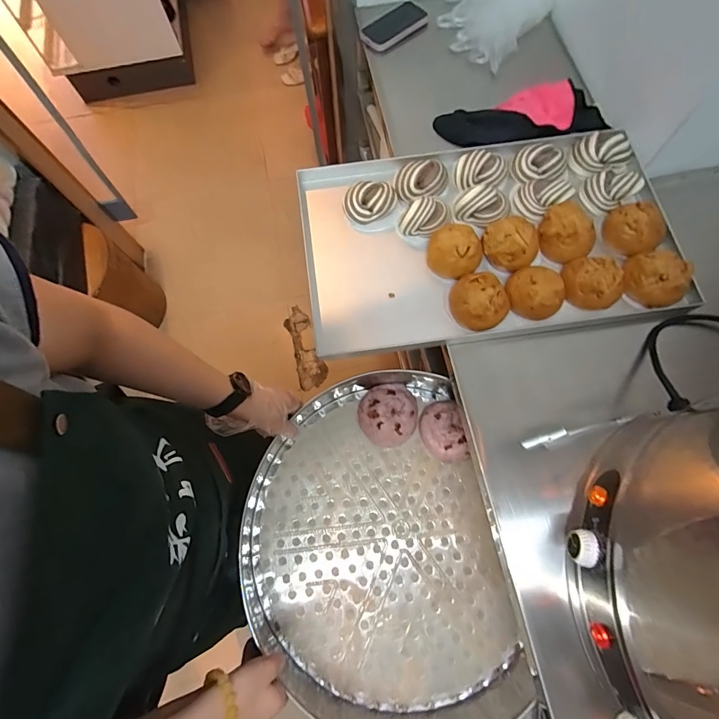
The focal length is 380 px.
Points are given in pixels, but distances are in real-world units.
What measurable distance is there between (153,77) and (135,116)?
0.231m

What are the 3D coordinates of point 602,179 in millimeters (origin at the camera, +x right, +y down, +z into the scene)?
(404, -301, 628)

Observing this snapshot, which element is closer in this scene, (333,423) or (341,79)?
(333,423)

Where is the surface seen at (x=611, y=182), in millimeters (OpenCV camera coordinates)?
(416, -292, 622)

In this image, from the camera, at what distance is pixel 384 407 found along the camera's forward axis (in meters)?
0.673

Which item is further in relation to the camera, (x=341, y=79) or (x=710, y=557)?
(x=341, y=79)

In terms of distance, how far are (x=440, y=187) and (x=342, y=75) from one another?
0.673 m

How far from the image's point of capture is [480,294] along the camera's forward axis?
1.823 ft

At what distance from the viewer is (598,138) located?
646 millimetres

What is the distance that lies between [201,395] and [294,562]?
0.344 m

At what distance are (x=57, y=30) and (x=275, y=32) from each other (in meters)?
1.002

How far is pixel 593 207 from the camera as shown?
0.648 meters

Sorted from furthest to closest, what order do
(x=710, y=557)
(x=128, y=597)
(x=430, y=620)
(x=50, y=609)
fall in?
(x=430, y=620)
(x=710, y=557)
(x=128, y=597)
(x=50, y=609)

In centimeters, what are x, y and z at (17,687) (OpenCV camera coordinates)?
(-16.8, 16.1, 18.5)

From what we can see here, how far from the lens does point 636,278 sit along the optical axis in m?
0.578

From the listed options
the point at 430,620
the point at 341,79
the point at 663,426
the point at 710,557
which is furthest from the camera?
the point at 341,79

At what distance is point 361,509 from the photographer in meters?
0.660

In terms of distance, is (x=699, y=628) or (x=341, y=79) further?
(x=341, y=79)

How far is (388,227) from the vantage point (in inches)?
25.76

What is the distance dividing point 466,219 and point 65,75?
2.368m

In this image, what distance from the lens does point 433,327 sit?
579 millimetres

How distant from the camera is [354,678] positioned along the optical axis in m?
0.582

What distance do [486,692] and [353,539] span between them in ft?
0.962
